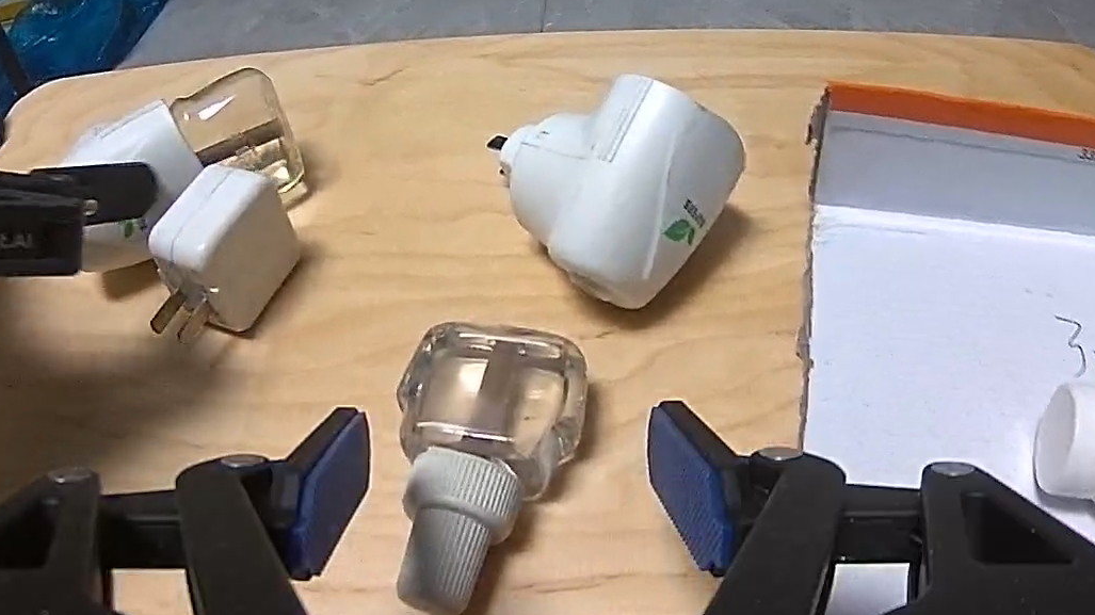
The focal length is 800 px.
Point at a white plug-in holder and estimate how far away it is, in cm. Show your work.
Pixel: (621, 189)
Edges: (545, 247), (692, 100)
Size in the image = √((692 - 545)² + (247 - 100)²) = 208 px
Real size ≈ 5.4 cm
Depth = focal length × real size / size in the image = 800 × 5.4 / 208 = 20.8 cm
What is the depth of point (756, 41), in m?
0.31
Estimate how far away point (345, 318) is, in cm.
23.6
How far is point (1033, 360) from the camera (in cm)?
18.7
